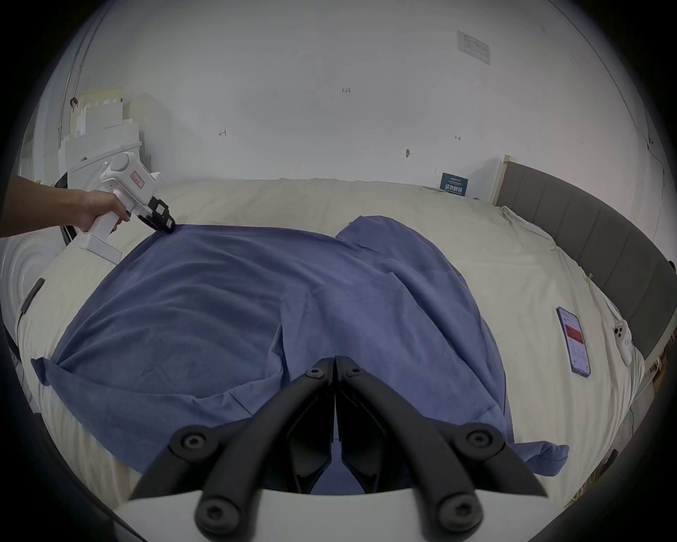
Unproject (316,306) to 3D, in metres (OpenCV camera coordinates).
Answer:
(-0.025, 0.040, 0.229)

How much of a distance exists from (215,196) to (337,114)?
0.672 meters

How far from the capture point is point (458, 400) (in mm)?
146

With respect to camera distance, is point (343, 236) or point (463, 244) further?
point (463, 244)

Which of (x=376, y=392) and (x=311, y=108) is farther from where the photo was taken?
(x=311, y=108)

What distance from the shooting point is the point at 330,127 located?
2.649 ft

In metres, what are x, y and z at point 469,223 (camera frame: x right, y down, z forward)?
(0.406, -0.151, 0.529)

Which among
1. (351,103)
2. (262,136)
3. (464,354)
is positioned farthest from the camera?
(262,136)

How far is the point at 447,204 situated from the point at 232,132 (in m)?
1.097

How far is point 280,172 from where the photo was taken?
0.930 meters

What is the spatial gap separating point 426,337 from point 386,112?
1015 millimetres

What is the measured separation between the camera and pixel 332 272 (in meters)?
0.273

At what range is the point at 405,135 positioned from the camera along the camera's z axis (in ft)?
2.683

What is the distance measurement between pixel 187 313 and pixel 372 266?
0.851 ft

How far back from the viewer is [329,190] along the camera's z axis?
67.9cm

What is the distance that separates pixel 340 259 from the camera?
0.978ft

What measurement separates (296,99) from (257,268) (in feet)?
3.084

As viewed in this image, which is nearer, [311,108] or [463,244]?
[463,244]

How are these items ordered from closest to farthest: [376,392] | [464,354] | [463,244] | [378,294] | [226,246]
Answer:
1. [376,392]
2. [464,354]
3. [378,294]
4. [226,246]
5. [463,244]

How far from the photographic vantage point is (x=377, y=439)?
5.7 centimetres

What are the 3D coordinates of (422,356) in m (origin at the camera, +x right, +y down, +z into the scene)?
(0.086, 0.087, 0.185)

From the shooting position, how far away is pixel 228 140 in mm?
815

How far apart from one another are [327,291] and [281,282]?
6.2 cm
